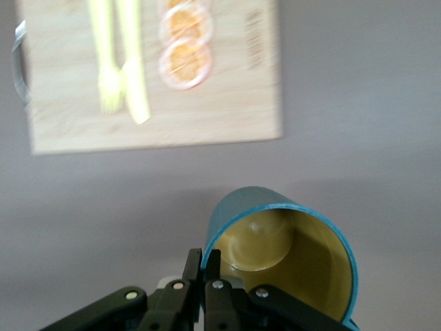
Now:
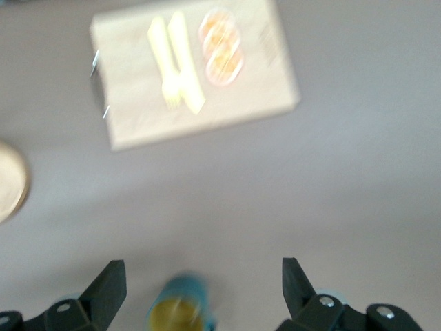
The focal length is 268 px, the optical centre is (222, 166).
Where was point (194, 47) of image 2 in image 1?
[149, 26]
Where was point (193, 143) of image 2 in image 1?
[134, 162]
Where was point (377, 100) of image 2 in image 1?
[405, 142]
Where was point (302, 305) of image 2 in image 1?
on the gripper
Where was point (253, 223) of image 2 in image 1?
hidden
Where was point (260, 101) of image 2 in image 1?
[230, 119]
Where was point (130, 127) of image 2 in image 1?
[56, 128]
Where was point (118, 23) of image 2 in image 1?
out of view
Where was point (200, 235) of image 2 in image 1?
[127, 278]
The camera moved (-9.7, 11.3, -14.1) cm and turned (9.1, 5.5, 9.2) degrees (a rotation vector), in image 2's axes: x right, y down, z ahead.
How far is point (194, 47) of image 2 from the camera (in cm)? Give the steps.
Match in image 1: (149, 26)
Lens distortion: small
With the camera's turn undone = (149, 26) rotated by (-9.1, -5.5, -9.2) degrees = (108, 87)
Disparity in x = 108 − 194 = -86 px
Pixels from centre = 108 − 222 = -114 px
Depth = (focal length × move right − pixels from centre × move ahead) / disparity = (268 × (-9.7) − (-114) × (-14.1)) / (-86) = (-2599.6 − 1607.4) / (-86) = -4207 / (-86) = 48.9 cm
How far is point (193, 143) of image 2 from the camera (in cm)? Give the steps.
Match in image 1: (134, 162)
Lens distortion: small
With the camera's turn undone = (134, 162) rotated by (-9.1, -5.5, -9.2) degrees = (107, 222)
Disparity in x = 107 − 193 = -86 px
Pixels from centre = 107 − 222 = -115 px
Depth = (focal length × move right − pixels from centre × move ahead) / disparity = (268 × (-9.7) − (-115) × (-14.1)) / (-86) = (-2599.6 − 1621.5) / (-86) = -4221.1 / (-86) = 49.1 cm
